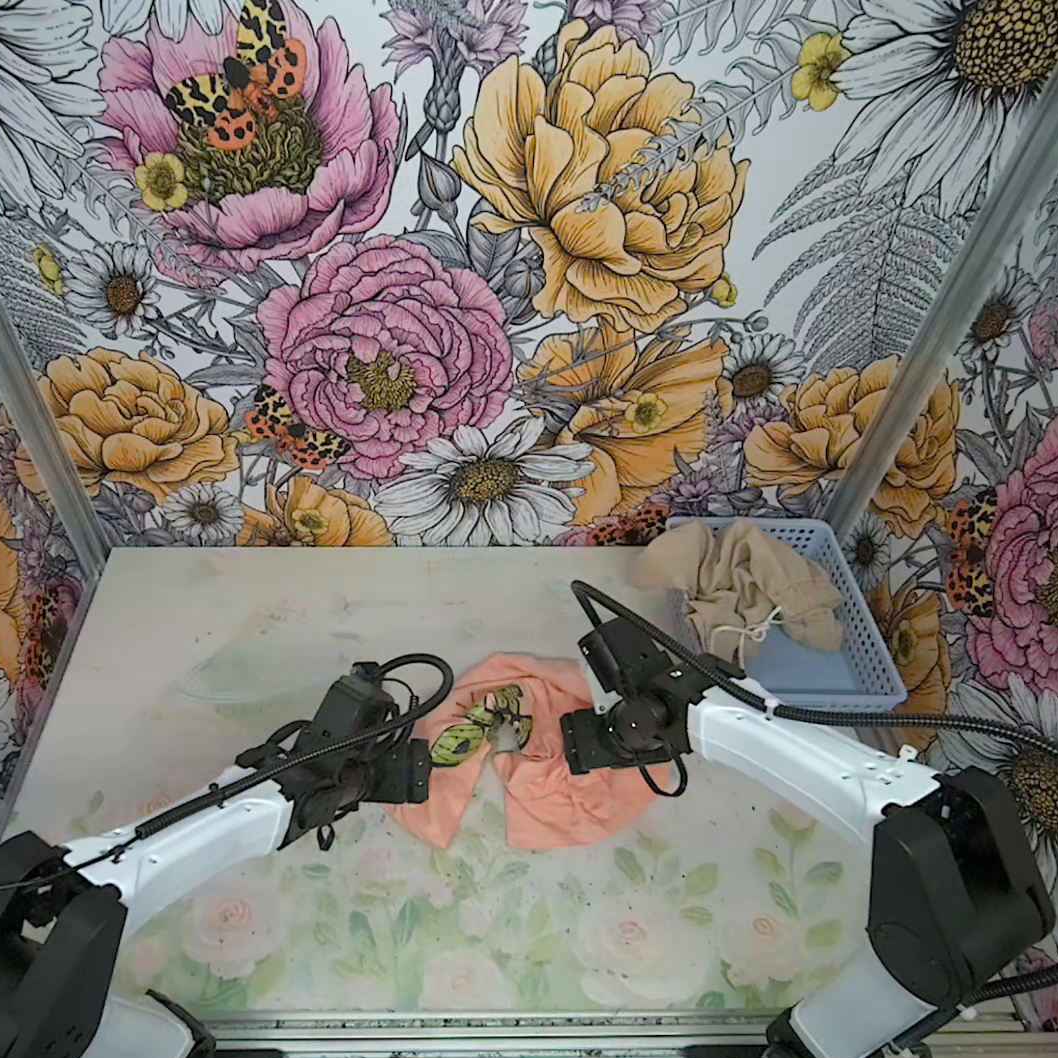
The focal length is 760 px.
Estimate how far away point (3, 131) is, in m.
0.812
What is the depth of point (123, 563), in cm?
123.2
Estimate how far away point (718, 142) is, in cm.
82.9
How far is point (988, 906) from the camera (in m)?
0.478
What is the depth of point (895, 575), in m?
1.094
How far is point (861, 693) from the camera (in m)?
1.049
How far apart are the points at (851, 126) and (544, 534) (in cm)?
64.6
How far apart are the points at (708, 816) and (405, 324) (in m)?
0.733
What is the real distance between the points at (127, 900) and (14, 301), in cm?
82.4
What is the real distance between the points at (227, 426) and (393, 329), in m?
0.283
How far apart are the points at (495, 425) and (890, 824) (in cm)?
76.7
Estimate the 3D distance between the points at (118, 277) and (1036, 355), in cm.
106.4
